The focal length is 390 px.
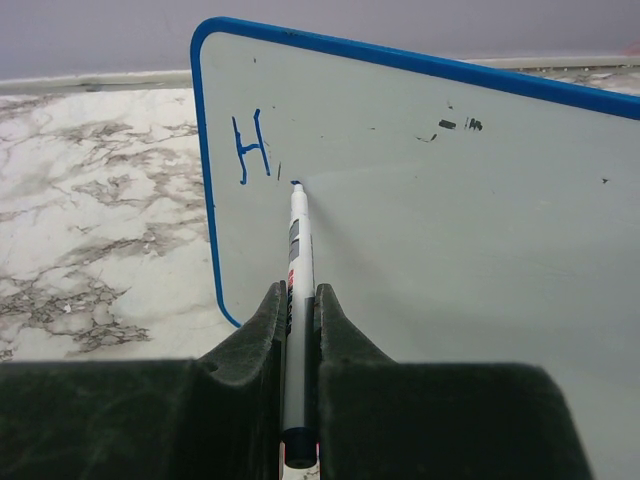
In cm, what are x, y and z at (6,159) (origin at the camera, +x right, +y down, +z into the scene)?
(-38.3, -10.1, 46.8)

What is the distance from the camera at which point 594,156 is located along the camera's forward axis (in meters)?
0.13

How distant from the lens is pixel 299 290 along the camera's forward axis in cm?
13.3

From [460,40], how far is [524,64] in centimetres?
8.2

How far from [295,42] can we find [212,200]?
0.367 feet

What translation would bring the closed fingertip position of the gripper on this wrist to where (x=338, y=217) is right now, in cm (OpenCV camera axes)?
(1.4, -3.2, 5.0)

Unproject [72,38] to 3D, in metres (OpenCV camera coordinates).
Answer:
(-0.331, -0.270, 0.511)

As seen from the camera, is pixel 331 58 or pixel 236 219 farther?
pixel 236 219

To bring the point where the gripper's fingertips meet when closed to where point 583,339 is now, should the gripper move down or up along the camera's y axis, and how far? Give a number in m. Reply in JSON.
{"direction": "down", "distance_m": 0.022}

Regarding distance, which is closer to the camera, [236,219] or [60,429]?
[60,429]

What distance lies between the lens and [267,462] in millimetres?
80

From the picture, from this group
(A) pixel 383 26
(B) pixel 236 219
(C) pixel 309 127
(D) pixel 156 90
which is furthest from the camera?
(D) pixel 156 90

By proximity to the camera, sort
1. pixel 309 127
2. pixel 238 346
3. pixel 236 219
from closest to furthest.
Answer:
pixel 238 346 → pixel 309 127 → pixel 236 219

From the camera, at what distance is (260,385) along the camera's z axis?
71mm

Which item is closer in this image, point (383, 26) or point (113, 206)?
point (113, 206)

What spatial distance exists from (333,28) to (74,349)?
1.431ft

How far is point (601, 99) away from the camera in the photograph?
0.407ft

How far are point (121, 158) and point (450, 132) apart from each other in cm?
41.1

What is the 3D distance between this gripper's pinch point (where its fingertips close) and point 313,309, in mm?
23

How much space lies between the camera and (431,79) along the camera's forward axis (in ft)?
0.48

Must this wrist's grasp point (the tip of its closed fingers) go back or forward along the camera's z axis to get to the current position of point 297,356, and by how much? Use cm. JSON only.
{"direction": "back", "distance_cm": 4.4}

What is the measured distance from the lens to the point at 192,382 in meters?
0.04

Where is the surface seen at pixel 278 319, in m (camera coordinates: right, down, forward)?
(-0.012, 0.021, 0.108)

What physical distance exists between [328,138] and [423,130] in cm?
4.4

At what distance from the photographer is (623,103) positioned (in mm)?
122

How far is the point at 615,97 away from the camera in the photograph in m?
0.12

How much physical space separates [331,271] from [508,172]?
0.353 ft
